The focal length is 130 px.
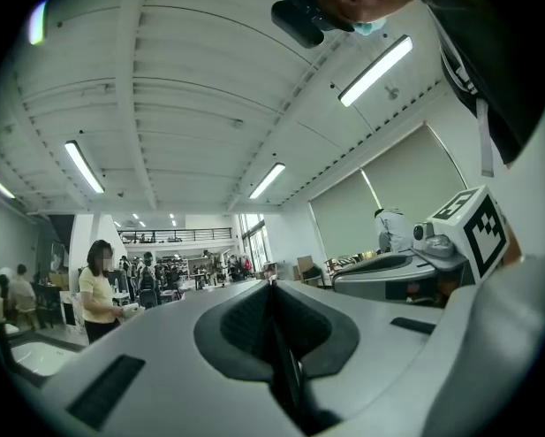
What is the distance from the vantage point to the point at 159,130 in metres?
1.364

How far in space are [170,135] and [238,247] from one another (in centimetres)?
448.4

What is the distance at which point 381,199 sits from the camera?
2712mm

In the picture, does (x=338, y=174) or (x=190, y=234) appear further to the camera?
(x=190, y=234)

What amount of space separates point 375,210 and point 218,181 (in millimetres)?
3870

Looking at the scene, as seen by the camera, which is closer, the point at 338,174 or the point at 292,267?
the point at 338,174

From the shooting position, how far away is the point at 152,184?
2.289m

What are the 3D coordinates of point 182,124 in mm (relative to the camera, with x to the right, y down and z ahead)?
(-1276, -1333, 1439)

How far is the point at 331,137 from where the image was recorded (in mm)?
2367

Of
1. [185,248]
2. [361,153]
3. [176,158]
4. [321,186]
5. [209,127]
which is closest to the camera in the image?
[209,127]

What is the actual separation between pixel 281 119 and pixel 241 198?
263.5 cm

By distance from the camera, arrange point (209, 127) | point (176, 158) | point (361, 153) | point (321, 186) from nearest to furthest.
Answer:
point (209, 127) → point (176, 158) → point (361, 153) → point (321, 186)

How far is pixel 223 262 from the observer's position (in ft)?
15.877

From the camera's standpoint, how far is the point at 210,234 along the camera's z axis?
16.751ft

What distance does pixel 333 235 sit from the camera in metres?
3.750

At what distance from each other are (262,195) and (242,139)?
2.259 meters

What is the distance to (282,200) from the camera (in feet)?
15.859

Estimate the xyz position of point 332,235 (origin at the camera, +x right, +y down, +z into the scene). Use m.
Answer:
(1.784, 0.516, 3.762)

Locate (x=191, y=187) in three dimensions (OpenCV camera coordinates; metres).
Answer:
(-1.925, -0.742, 2.835)

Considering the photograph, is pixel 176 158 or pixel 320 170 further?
pixel 320 170

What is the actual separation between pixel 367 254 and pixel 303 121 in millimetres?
3385

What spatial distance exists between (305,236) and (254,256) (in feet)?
7.610

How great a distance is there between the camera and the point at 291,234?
486.1 cm
